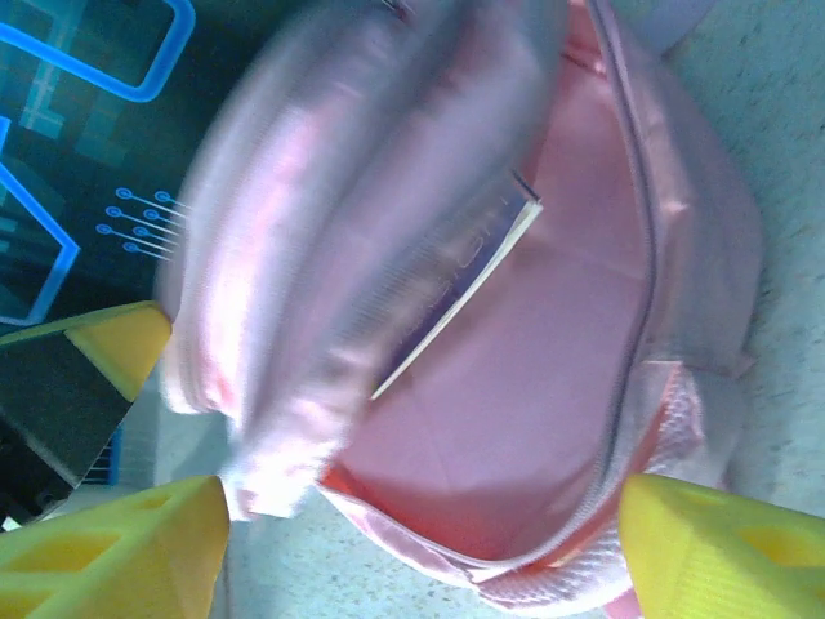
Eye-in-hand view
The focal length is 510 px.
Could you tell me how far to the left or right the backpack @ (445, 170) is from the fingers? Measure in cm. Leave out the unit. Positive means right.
0.8
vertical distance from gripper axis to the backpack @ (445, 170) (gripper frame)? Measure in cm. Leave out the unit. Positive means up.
4.1
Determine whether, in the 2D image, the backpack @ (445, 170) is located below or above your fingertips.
above
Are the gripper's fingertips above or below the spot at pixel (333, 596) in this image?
above
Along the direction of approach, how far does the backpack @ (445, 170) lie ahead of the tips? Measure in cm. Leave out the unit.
10.1
